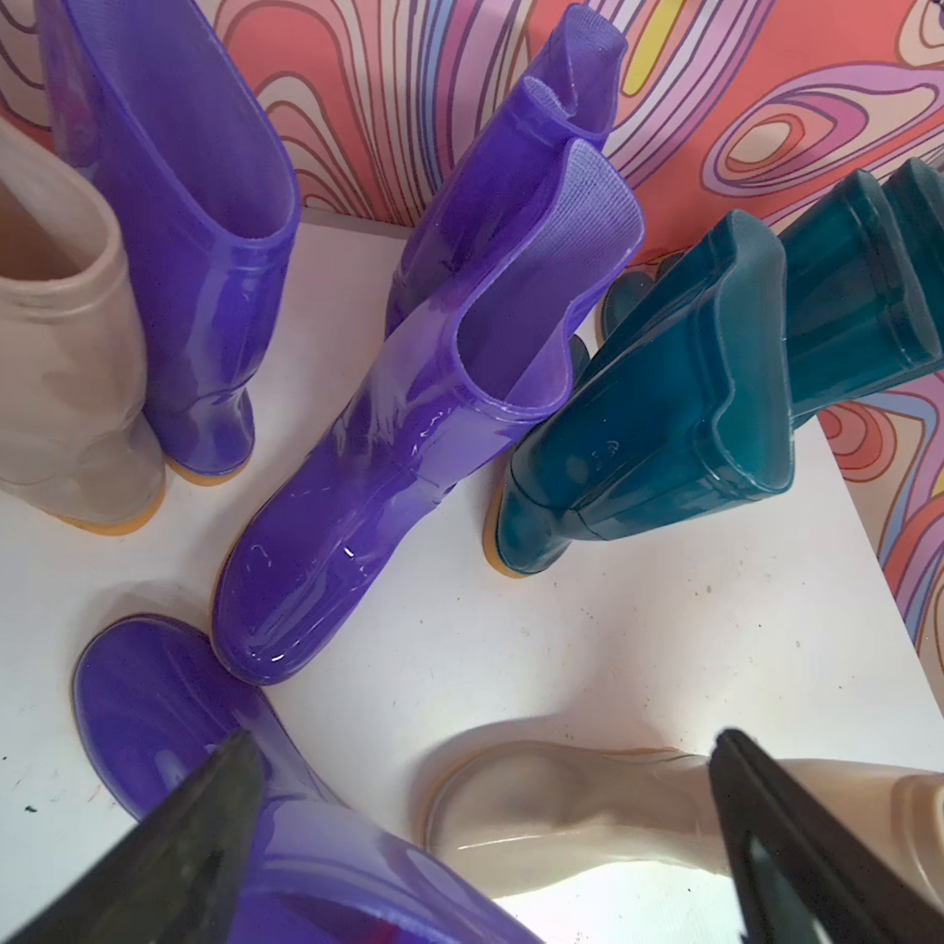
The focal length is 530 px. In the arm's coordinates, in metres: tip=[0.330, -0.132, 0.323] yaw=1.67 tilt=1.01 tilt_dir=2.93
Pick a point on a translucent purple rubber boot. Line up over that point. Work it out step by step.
Translucent purple rubber boot: pixel (164, 132)
Going straight down, the gripper lands at: (280, 756)
Error right in the image ≈ -0.093 m
Error up in the image ≈ 0.165 m
Image right, in the arm's axes = (cos(yaw), sin(yaw)) = (cos(1.67), sin(1.67)) = (-0.099, 0.995)
Image up, in the arm's axes = (-sin(yaw), cos(yaw)) = (-0.995, -0.099)
Move = error right × image right + error up × image up = -0.093 × (-0.099, 0.995) + 0.165 × (-0.995, -0.099) = (-0.155, -0.109) m
Goal = tip + move = (0.330, -0.132) + (-0.155, -0.109) = (0.175, -0.241) m
Distance to move = √((-0.155)² + (-0.109)²) = 0.189 m
Lined up to begin with (within 0.02 m)? 0.189 ≥ 0.02, so no
